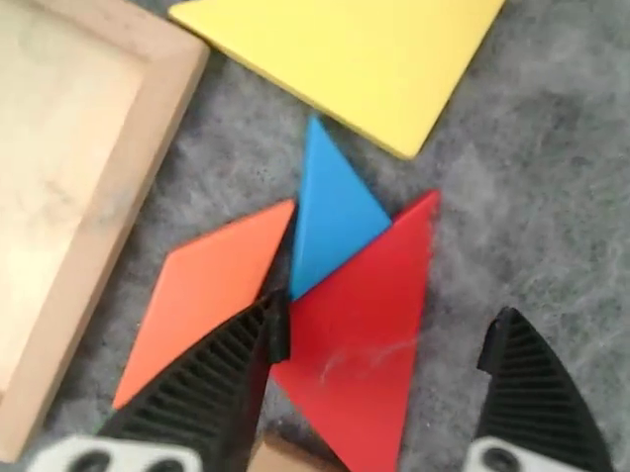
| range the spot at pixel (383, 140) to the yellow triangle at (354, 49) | 2.3 centimeters. |
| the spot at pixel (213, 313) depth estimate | 12.0 centimeters. |
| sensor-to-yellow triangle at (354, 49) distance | 10.9 centimeters. |
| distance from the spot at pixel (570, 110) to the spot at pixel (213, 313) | 11.3 centimeters. |
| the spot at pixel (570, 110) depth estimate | 12.3 centimeters. |
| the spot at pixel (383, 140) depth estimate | 11.3 centimeters. |
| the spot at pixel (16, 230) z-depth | 11.7 centimeters. |
